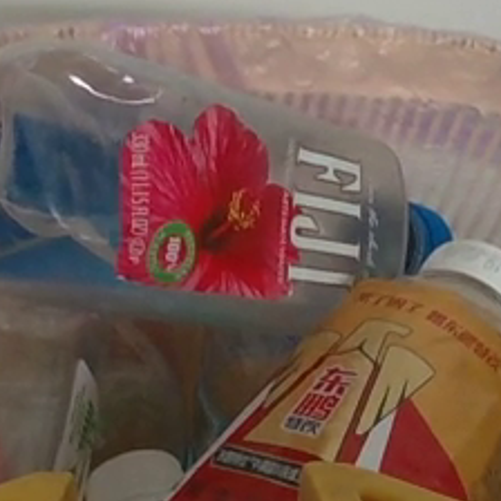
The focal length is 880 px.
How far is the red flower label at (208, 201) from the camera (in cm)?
19.5
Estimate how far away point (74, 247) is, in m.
0.190
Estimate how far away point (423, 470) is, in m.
0.167
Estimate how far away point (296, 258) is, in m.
0.204
